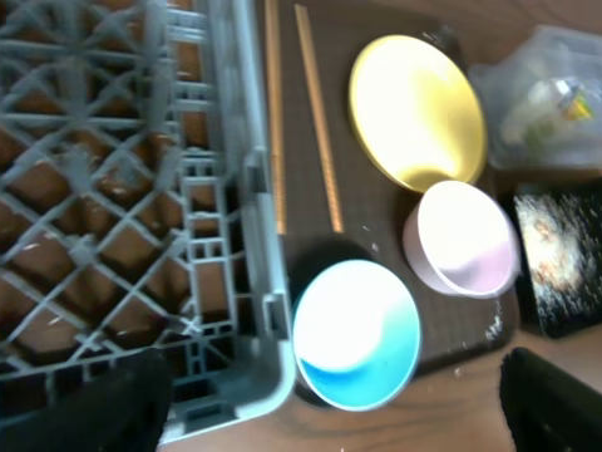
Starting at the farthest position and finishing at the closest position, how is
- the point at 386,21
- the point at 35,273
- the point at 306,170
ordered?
the point at 386,21
the point at 306,170
the point at 35,273

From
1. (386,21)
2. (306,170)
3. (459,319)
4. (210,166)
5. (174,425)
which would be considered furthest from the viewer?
(386,21)

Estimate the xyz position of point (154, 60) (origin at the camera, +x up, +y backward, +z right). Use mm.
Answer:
(134, -339, -118)

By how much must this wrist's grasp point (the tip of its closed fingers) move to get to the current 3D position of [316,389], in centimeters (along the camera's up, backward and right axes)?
(-9.1, -21.4, 0.6)

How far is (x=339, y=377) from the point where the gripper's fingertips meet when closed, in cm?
28.6

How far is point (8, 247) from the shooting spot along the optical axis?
28.9cm

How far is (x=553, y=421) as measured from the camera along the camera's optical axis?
71mm

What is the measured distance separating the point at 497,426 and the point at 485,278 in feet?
0.540

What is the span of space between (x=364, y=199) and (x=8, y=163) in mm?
293

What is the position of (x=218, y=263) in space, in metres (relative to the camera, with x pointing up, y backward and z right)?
(-0.030, -0.335, -0.066)

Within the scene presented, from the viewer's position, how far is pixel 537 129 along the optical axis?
0.491 metres

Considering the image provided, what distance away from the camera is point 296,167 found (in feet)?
1.272

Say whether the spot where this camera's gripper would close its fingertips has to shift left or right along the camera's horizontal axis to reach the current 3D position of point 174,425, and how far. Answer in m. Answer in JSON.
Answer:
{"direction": "left", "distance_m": 0.074}

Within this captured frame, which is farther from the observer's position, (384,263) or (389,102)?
(389,102)

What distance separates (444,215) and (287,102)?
0.661 ft

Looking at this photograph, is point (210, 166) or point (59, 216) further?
point (210, 166)

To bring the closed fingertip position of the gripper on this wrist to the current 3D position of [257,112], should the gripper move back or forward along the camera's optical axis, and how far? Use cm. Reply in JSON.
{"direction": "forward", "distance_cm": 18.1}

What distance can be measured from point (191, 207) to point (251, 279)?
0.084 metres

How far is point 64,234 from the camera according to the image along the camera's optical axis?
0.300 m

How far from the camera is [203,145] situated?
13.76 inches

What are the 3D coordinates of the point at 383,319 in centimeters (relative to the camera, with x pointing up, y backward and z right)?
(-8.7, -37.3, 7.7)

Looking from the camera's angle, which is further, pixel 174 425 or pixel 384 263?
pixel 384 263

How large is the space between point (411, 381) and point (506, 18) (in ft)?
1.729

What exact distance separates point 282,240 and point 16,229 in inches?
7.67

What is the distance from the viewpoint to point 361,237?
403 mm

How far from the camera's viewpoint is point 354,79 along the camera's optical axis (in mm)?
412

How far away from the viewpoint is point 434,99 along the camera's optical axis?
0.475 metres
